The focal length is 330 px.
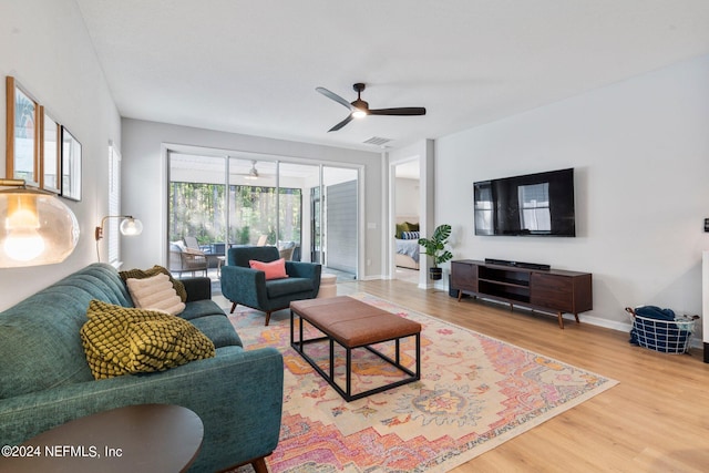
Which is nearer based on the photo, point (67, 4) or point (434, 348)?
point (67, 4)

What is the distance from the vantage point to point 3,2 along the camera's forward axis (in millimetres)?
1281

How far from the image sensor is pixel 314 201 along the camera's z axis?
634cm

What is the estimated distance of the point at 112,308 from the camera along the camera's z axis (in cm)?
138

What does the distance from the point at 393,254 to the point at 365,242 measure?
69 cm

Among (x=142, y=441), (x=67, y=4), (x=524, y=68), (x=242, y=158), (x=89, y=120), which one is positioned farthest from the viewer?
(x=242, y=158)

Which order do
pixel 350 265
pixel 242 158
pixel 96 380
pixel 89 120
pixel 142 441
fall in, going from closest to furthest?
pixel 142 441
pixel 96 380
pixel 89 120
pixel 242 158
pixel 350 265

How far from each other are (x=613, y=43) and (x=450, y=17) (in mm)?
1503

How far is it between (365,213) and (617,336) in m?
4.33

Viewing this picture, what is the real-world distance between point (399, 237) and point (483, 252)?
4.30m

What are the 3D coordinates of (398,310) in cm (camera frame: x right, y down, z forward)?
(57, 97, 428)

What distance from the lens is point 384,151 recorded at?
6.70m

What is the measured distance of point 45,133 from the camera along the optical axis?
166cm

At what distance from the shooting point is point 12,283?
137 cm

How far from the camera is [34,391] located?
99 cm

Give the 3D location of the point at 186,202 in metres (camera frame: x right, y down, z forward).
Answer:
(-2.64, -0.54, 5.16)

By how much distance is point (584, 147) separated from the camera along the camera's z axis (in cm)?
379

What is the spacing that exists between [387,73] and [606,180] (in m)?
2.67

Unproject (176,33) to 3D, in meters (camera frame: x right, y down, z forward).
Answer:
(-1.44, -1.65, 2.66)

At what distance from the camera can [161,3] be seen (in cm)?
231

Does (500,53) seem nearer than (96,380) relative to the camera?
No

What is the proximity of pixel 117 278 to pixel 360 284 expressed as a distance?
424 centimetres

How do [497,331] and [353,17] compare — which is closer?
[353,17]
